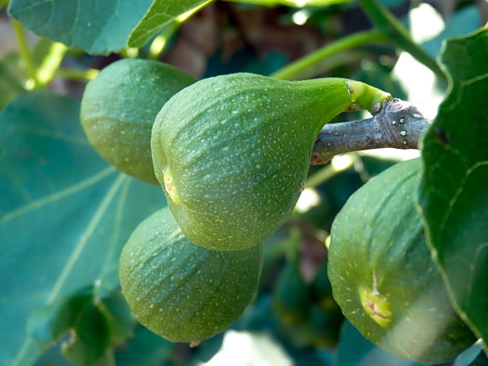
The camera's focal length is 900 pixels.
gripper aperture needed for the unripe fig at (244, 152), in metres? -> Approximately 0.039 metres.
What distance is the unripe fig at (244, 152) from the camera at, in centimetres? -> 21.4 centimetres.
